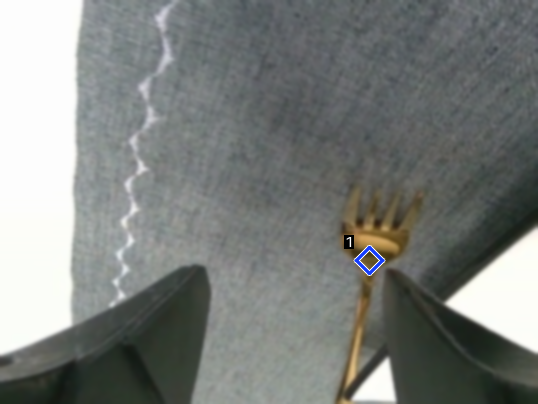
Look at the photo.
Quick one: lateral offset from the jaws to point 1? 2.7 cm right
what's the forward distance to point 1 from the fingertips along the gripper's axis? About 1.7 cm
